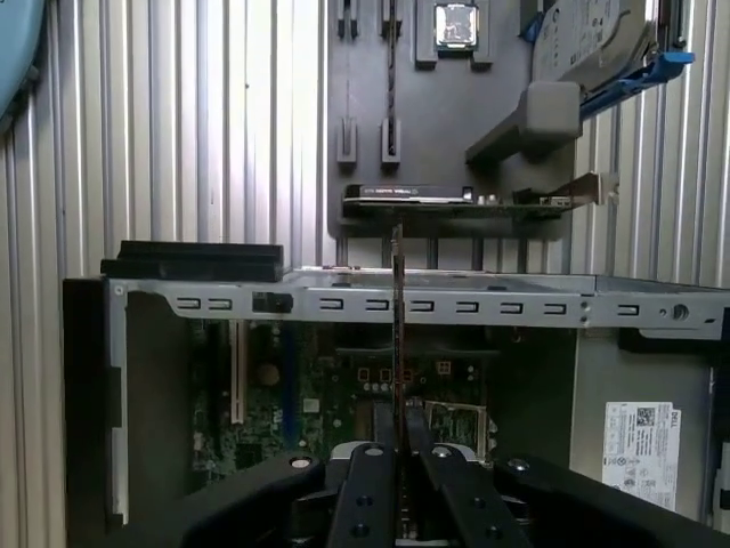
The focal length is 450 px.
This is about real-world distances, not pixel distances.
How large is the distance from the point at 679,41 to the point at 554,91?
65 millimetres

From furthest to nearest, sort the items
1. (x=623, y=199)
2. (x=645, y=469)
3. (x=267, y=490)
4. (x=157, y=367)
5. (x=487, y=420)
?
(x=623, y=199), (x=487, y=420), (x=157, y=367), (x=645, y=469), (x=267, y=490)

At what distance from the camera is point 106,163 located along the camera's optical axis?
0.38 meters

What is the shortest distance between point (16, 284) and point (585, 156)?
501 millimetres

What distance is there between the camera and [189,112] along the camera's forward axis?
0.37m

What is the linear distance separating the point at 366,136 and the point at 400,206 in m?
0.10

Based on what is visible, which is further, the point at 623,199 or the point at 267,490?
the point at 623,199

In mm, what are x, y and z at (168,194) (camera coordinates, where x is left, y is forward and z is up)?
(166, 378, 71)

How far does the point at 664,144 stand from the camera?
392 mm

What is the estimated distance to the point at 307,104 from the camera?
377mm

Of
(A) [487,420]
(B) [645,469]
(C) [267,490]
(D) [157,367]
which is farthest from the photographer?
(A) [487,420]

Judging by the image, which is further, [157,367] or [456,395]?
[456,395]

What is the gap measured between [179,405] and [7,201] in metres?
0.23

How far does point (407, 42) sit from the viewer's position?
369 millimetres

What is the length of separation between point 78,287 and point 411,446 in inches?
7.13

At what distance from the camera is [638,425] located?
244 mm

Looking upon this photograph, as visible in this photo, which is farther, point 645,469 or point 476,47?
point 476,47

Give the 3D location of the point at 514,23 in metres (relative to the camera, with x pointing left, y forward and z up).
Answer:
(-0.124, 0.371, 0.213)

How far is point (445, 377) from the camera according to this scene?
383 mm

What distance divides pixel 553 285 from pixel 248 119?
0.29m

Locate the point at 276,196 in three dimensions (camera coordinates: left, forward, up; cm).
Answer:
(7.6, 38.1, 7.0)

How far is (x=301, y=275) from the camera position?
298 millimetres

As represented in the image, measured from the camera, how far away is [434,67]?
0.37m
